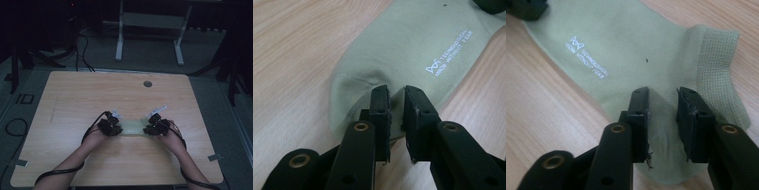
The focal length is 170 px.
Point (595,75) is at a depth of 12.4 centimetres.
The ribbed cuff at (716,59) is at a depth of 9.3 centimetres.
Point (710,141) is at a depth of 7.1 centimetres.
